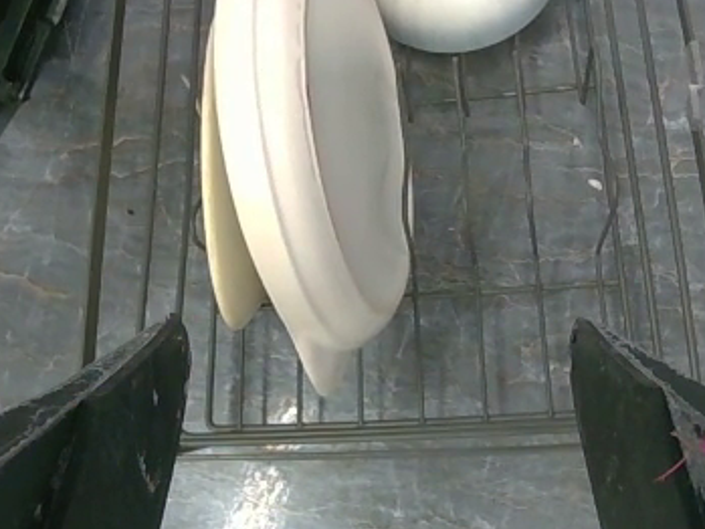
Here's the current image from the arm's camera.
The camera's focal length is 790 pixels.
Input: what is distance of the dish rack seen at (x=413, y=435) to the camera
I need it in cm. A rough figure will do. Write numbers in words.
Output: Forty centimetres.
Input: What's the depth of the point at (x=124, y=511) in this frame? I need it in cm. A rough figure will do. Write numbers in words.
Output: Eleven centimetres.
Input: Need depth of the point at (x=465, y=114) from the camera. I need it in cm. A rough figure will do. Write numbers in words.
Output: Forty-four centimetres.
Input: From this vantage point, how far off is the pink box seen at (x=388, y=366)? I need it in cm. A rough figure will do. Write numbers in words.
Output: Not visible.
